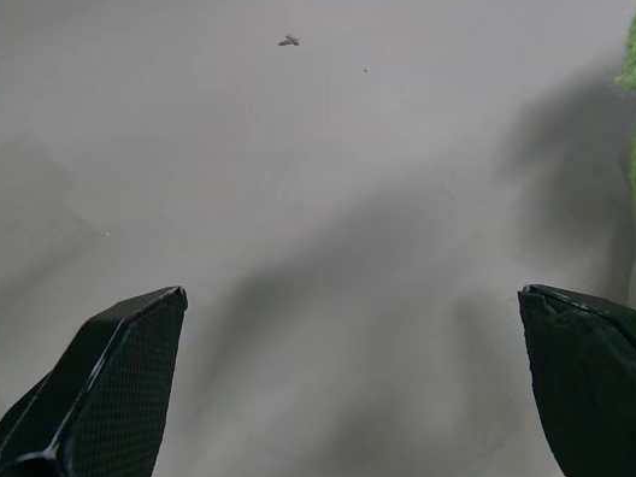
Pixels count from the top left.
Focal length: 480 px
Euclidean the surface at (x=113, y=230)–the surface at (x=378, y=237) (centimetres): 9
the surface at (x=632, y=345) range from camera (centimetres): 7
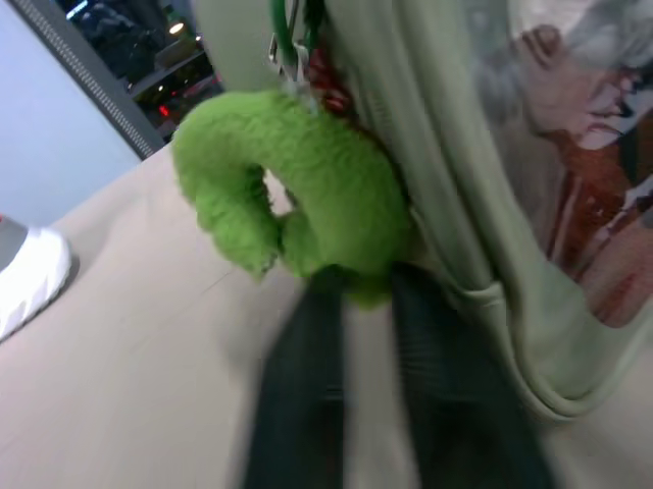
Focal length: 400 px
Euclidean the surface at (x=436, y=97)–the surface at (x=233, y=297) (centimetres): 19
the surface at (x=233, y=297) range from camera (centimetres): 23
